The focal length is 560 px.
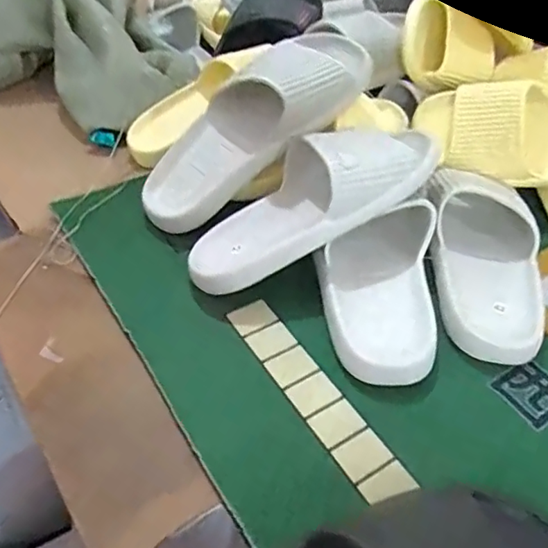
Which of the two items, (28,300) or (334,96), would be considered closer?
(28,300)

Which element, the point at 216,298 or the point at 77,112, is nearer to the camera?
the point at 216,298

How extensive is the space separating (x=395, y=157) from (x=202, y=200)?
19.2cm

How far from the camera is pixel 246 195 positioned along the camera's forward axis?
22.22 inches

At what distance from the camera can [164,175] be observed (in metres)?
0.580

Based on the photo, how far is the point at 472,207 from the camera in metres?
0.636

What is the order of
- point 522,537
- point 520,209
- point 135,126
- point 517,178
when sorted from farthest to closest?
point 135,126
point 517,178
point 520,209
point 522,537

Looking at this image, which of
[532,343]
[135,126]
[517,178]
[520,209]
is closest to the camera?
[532,343]

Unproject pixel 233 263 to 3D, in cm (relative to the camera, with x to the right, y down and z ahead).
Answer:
(-3.6, -0.9, 49.6)

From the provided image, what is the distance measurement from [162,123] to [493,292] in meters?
0.440

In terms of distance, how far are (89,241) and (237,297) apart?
0.538 ft

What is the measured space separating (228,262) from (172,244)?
86mm

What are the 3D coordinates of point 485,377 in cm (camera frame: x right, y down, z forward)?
(17.8, 8.7, 46.9)

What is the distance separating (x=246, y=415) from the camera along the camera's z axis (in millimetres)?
425

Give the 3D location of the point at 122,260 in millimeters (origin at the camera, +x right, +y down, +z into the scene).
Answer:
(-145, -13, 531)

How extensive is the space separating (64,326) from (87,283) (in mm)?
53

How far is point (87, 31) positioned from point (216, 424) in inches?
22.82

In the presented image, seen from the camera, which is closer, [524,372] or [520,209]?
[524,372]

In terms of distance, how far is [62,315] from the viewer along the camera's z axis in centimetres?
48.5

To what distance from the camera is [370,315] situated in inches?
18.88

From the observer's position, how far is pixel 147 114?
70.1 centimetres

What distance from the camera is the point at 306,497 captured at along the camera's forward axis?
387 mm

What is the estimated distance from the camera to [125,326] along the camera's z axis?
18.88 inches
